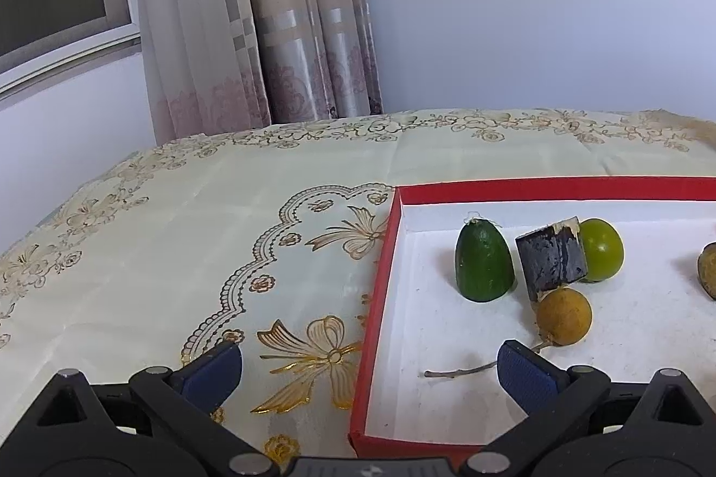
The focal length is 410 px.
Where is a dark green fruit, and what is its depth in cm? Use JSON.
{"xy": [483, 262], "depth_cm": 20.4}
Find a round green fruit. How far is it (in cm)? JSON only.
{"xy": [601, 242], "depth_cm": 19.7}
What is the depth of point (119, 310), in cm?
25.0
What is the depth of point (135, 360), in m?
0.210
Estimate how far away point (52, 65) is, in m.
0.587
